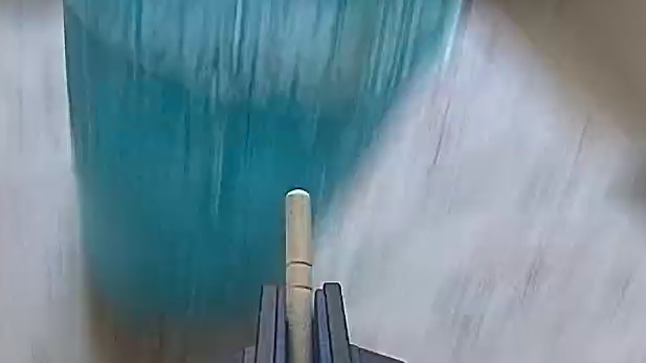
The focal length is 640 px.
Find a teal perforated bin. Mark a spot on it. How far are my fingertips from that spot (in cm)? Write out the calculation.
Where the fingertips would meet: at (288, 309), depth ≈ 13.1 cm
Teal perforated bin: at (284, 68), depth ≈ 17.9 cm
Ahead = object depth − fingertip depth = 17.9 − 13.1 = 4.8 cm
Right of the fingertips ≈ -0.1 cm
Down from the fingertips ≈ -5.5 cm
Straight-line distance = √(ahead² + right² + down²) = √(4.8² + (-0.1)² + (-5.5)²) = 7.3 cm
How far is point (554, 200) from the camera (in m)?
0.40
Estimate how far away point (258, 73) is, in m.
0.18
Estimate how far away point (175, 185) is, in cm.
21.4
